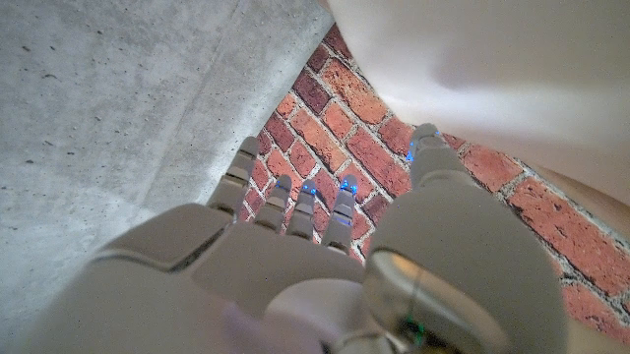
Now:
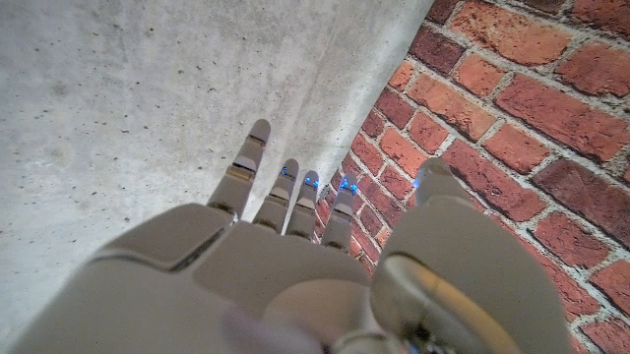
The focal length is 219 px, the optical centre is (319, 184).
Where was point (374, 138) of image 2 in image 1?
[262, 155]
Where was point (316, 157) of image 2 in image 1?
[206, 165]
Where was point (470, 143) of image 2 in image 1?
[329, 173]
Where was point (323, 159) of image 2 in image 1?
[215, 167]
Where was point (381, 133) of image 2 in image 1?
[268, 152]
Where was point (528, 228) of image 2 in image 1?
[358, 245]
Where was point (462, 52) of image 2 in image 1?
[328, 99]
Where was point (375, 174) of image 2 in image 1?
[261, 189]
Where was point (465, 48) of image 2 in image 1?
[330, 97]
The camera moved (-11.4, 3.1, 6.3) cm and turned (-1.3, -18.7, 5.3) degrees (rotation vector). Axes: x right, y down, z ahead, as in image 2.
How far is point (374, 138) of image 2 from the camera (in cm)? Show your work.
Match in image 1: (262, 155)
Lens distortion: small
With the camera's turn undone = (262, 155) rotated by (1.3, 18.7, -5.3) degrees = (332, 153)
Parallax in x = 332 - 374 = -42 px
Pixels from centre = 332 - 319 = 13 px
Depth = (focal length * move right - pixels from centre * move ahead) / parallax = (219 * (-11.4) - 13 * 6.3) / (-42) = (-2496.6 - 81.9) / (-42) = -2578.5 / (-42) = 61.4 cm
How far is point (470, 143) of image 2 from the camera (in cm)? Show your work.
Match in image 1: (329, 173)
Lens distortion: small
With the camera's turn undone = (329, 173) rotated by (1.3, 18.7, -5.3) degrees = (403, 163)
Parallax in x = 403 - 470 = -67 px
Pixels from centre = 403 - 319 = 84 px
Depth = (focal length * move right - pixels from centre * move ahead) / parallax = (219 * (-11.4) - 84 * 6.3) / (-67) = (-2496.6 - 529.2) / (-67) = -3025.8 / (-67) = 45.2 cm
